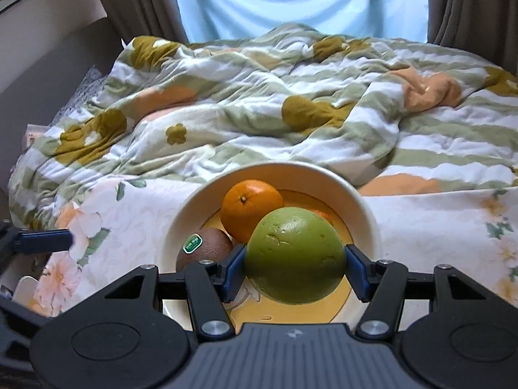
[request] If the kiwi at pixel (216,246) and the green apple at pixel (295,260) traded places in a tray, with the green apple at pixel (295,260) moving to where the kiwi at pixel (216,246) is, which way in the image would the green apple at pixel (295,260) move, left or right?
[reply] left
[request] Which is horizontally closer to the left edge of the image, the green apple at pixel (295,260) or the kiwi at pixel (216,246)?
[reply] the kiwi
